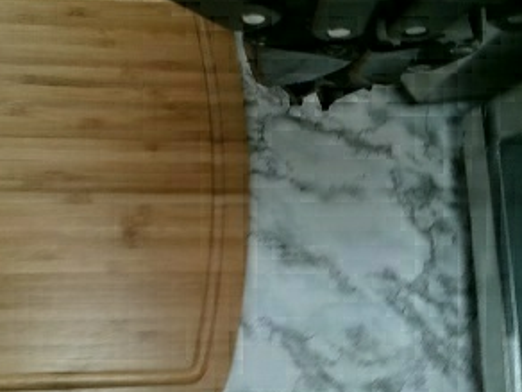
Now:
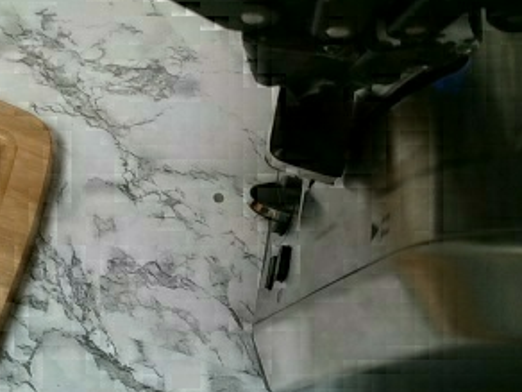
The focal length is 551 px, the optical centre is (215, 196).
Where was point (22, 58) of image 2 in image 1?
out of view
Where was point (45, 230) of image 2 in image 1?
[236, 57]
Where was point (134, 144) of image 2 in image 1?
out of view
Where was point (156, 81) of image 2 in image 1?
out of view
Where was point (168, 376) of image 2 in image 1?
[347, 121]
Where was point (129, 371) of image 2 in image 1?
[323, 125]
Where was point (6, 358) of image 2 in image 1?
[251, 139]
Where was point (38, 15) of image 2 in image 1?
out of view
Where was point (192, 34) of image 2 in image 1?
out of view
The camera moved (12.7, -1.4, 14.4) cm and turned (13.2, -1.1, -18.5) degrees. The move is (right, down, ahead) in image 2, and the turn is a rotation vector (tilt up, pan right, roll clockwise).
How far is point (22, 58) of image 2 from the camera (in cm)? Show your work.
In image 1: out of view, so can't triangulate
Depth by eye ≈ 31.6 cm
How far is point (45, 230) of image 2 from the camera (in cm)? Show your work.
In image 1: (236, 57)
Lens distortion: small
Without the rotation = (236, 57) rotated by (-13.2, 1.1, 18.5) degrees = (268, 200)
Parallax in x = 268 − 45 = 223 px
Pixels from centre = 268 − 215 = 53 px
Depth = (focal length × move right − pixels from centre × move ahead) ÷ parallax = (551 × 12.7 − 53 × 14.4) ÷ 223 = (6997.7 − 763.2) ÷ 223 = 6234.5 ÷ 223 = 28.0 cm
